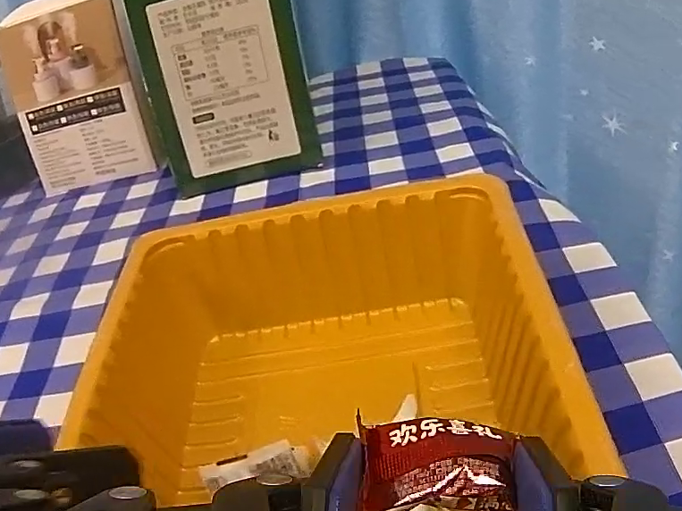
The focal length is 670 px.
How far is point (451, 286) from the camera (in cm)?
38.0
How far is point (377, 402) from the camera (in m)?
0.33
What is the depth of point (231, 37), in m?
0.46
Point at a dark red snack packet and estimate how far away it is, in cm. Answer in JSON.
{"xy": [451, 465], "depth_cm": 14.0}
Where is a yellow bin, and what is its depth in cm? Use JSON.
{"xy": [243, 333], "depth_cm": 37.9}
